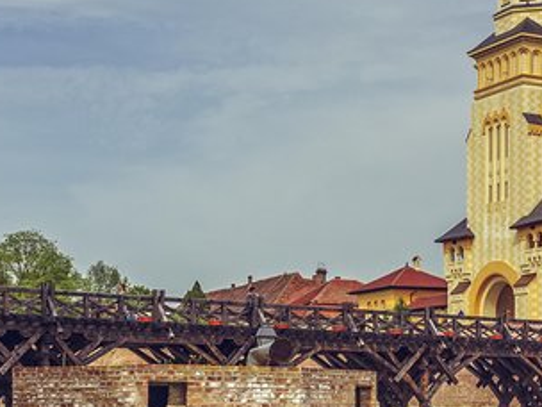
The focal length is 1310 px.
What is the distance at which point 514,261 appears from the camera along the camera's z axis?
252 feet

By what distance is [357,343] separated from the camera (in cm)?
3873

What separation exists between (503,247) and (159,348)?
44237 millimetres

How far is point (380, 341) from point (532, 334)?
10123 millimetres

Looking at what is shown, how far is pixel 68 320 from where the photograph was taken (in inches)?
1271

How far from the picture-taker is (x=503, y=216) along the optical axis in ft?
257

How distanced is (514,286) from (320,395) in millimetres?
60893

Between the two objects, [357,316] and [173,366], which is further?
[357,316]

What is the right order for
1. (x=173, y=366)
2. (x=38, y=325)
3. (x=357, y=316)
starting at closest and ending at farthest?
(x=173, y=366) → (x=38, y=325) → (x=357, y=316)

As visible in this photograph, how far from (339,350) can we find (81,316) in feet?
29.5

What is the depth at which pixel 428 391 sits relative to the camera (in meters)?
40.1

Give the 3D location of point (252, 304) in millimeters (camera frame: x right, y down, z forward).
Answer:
(-516, 2789, 36113)

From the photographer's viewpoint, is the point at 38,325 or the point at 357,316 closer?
the point at 38,325

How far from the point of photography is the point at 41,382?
53.9 ft

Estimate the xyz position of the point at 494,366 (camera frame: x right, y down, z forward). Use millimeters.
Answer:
(7504, 5471, 43451)

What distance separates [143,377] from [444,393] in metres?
48.9

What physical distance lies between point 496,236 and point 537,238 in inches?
143

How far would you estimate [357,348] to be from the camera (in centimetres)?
3864

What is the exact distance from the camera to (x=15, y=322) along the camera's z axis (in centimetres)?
3131

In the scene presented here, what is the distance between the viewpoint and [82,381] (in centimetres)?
1608

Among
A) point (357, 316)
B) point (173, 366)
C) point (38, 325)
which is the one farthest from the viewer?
point (357, 316)

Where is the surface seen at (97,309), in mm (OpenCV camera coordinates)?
(-4433, 2710, 33431)
